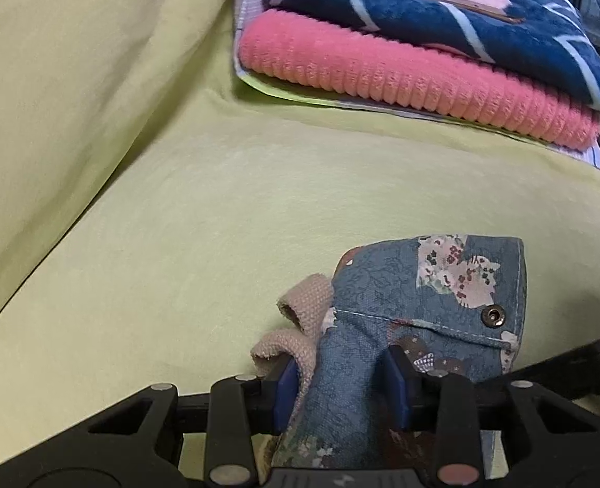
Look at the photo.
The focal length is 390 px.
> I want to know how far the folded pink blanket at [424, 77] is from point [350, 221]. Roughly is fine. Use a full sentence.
The direct distance between the folded pink blanket at [424, 77] and point [350, 221] works out to 23 cm.
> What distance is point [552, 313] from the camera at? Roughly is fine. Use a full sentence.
The range from the camera to point [552, 313] is 22 cm.
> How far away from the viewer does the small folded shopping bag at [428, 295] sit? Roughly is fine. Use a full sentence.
The small folded shopping bag at [428, 295] is at a depth of 17 cm.
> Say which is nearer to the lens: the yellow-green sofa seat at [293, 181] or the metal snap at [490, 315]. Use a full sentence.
Looking at the yellow-green sofa seat at [293, 181] and the metal snap at [490, 315], the camera sits closer to the metal snap.
